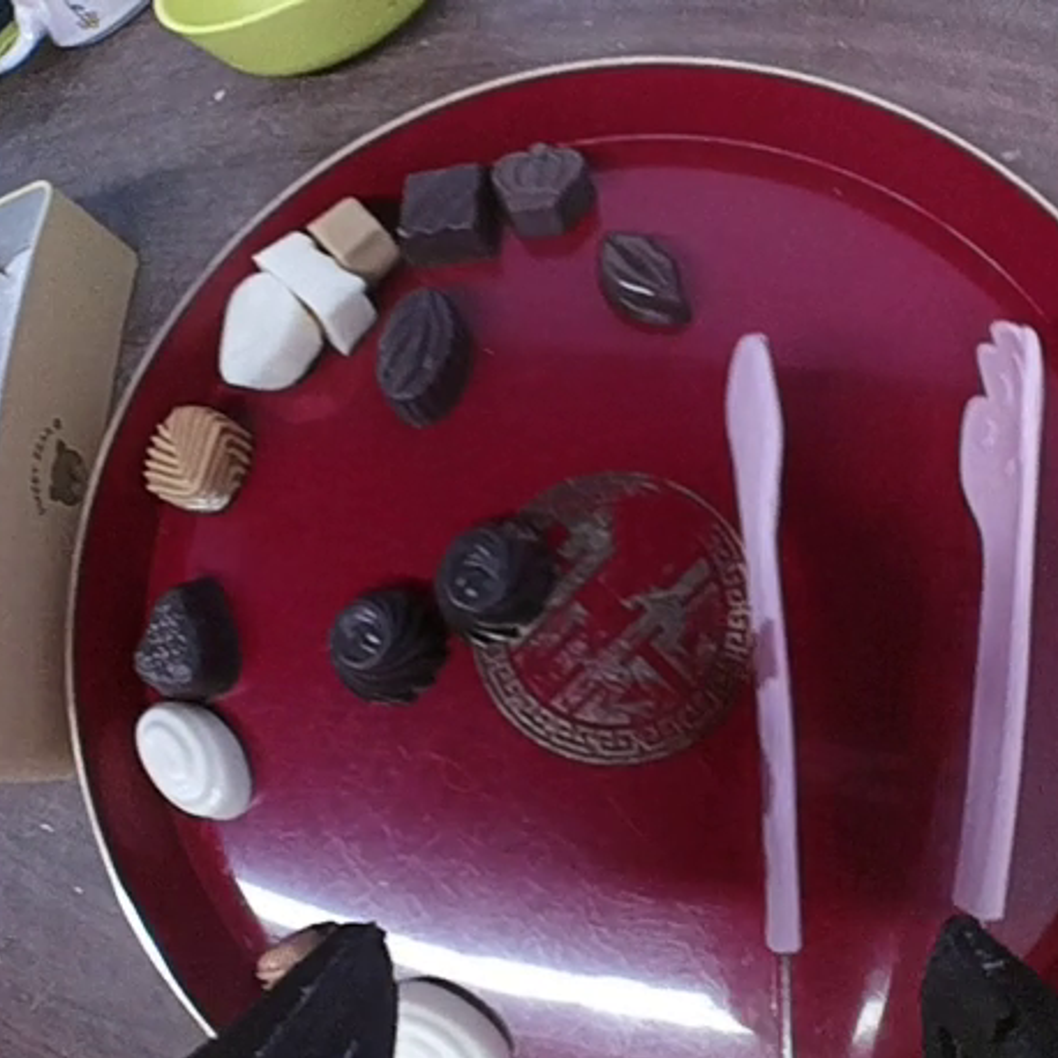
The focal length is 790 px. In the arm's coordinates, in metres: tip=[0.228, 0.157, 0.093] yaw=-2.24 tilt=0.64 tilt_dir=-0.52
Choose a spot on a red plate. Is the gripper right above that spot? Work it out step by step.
Red plate: pixel (587, 895)
Where the gripper would land: (696, 860)
Error right in the picture ~ -0.027 m
Error up in the picture ~ -0.008 m
Picture right, in the arm's axes = (cos(yaw), sin(yaw)) = (cos(-2.24), sin(-2.24)) = (-0.620, -0.784)
Picture up, in the arm's axes = (-sin(yaw), cos(yaw)) = (0.784, -0.620)
Move = error right * picture right + error up * picture up = -0.027 * (-0.620, -0.784) + (-0.008) * (0.784, -0.620) = (0.010, 0.026) m
New position = tip + move = (0.228, 0.157) + (0.010, 0.026) = (0.238, 0.183) m
Length of the move = sqrt(0.010**2 + 0.026**2) = 0.028 m
Lined up (within 0.02 m)? 0.028 >= 0.02, so no
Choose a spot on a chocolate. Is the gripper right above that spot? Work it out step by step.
Chocolate: pixel (546, 185)
Where the gripper would land: (696, 860)
Error right in the picture ~ -0.033 m
Error up in the picture ~ 0.171 m
Picture right, in the arm's axes = (cos(yaw), sin(yaw)) = (cos(-2.24), sin(-2.24)) = (-0.620, -0.784)
Picture up, in the arm's axes = (-sin(yaw), cos(yaw)) = (0.784, -0.620)
Move = error right * picture right + error up * picture up = -0.033 * (-0.620, -0.784) + 0.171 * (0.784, -0.620) = (0.155, -0.080) m
New position = tip + move = (0.228, 0.157) + (0.155, -0.080) = (0.383, 0.077) m
Length of the move = sqrt(0.155**2 + (-0.080)**2) = 0.174 m
Lined up (within 0.02 m)? 0.174 >= 0.02, so no
